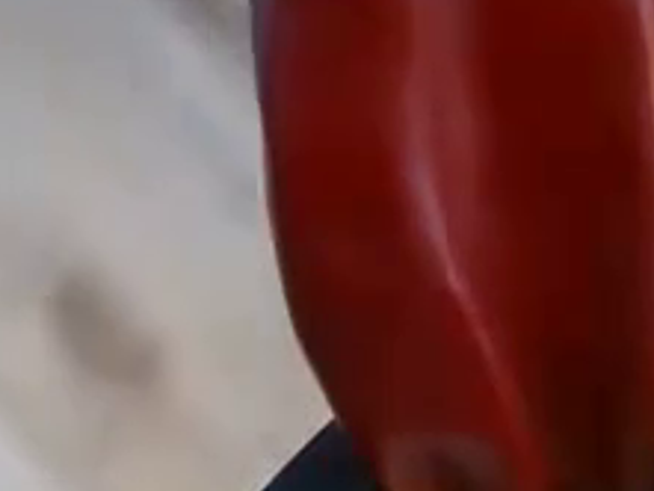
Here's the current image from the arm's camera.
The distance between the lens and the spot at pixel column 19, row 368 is 23.8 cm.
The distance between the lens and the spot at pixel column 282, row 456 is 23.0 cm.
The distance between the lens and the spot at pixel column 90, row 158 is 23.6 cm.
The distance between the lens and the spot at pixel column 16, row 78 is 23.8 cm.
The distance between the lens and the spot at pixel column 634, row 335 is 7.4 cm.
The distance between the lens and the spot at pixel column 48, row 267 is 23.7 cm.
